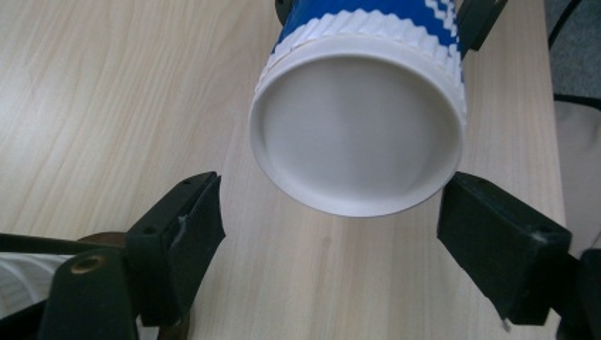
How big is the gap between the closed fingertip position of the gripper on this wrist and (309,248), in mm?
99

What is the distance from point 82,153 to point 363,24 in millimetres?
242

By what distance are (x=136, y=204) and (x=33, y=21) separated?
207mm

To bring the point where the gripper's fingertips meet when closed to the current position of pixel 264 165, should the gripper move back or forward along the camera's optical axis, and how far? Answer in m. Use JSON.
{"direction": "back", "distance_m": 0.018}

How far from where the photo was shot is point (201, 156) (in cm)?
22.6

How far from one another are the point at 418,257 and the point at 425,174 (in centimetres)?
12.9

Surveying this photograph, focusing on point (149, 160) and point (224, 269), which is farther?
point (149, 160)

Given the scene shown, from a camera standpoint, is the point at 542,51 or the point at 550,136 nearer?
the point at 550,136

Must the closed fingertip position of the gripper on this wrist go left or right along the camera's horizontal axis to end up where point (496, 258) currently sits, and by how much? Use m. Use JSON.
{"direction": "right", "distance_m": 0.037}

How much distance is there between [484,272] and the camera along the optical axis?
0.252ft

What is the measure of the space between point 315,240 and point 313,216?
1.6cm

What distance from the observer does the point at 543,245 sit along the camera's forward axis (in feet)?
0.201

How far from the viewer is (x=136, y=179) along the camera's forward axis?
0.223 metres

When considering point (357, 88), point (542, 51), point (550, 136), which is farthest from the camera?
point (542, 51)

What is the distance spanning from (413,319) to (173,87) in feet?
0.784

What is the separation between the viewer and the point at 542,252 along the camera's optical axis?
0.062 m

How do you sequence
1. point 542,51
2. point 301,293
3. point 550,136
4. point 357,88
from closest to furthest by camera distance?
point 357,88
point 301,293
point 550,136
point 542,51

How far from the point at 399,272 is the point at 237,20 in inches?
9.31

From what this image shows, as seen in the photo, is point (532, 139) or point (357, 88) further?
point (532, 139)

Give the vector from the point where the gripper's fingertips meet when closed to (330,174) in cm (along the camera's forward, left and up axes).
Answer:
(-1.7, 0.0, 0.6)

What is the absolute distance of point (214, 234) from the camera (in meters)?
0.093

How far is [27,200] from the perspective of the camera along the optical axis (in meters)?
0.222

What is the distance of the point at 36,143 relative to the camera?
23.6cm

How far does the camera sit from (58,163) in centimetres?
23.0

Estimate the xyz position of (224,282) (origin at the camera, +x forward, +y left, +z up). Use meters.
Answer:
(0.198, 0.049, -0.073)

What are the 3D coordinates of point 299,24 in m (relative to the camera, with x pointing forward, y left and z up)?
(0.080, 0.000, 0.038)

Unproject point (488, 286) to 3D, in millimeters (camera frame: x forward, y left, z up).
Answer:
(76, -46, -29)
